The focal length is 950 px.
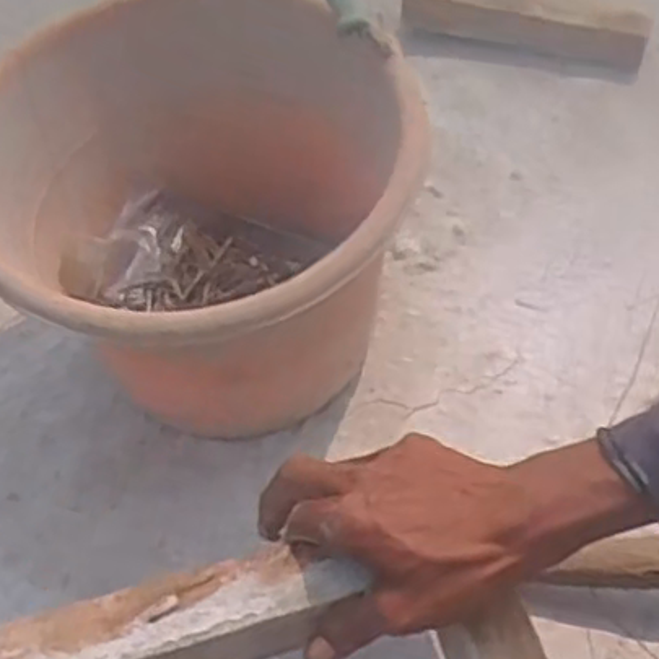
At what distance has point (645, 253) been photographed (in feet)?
2.34

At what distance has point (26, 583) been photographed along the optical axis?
594 millimetres

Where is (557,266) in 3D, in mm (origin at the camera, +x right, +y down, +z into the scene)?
(172, -48, 709)

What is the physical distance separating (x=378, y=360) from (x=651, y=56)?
0.39 m

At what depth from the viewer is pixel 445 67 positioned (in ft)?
2.83

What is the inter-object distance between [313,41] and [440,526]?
358 mm

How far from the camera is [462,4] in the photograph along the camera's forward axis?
2.809 ft

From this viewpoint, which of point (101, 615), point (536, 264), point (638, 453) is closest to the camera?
point (638, 453)

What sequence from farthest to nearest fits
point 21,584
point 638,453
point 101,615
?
point 21,584
point 101,615
point 638,453

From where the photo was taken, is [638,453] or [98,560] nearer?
[638,453]

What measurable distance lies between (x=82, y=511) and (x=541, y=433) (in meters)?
0.30

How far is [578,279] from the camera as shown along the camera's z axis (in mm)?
702

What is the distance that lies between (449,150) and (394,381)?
22.7cm

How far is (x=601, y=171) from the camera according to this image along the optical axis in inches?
29.95

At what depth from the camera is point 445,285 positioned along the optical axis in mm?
706

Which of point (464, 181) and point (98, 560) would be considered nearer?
point (98, 560)

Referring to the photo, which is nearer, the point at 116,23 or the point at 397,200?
the point at 397,200

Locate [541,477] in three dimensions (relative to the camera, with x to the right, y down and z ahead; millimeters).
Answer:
(96, 67, 427)

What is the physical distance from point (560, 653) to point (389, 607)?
0.538ft

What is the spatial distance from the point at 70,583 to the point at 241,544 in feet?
0.34

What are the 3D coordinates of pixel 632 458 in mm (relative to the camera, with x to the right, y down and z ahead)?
(129, 55, 398)

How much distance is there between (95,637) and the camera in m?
0.45

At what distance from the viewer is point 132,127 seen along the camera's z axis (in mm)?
684
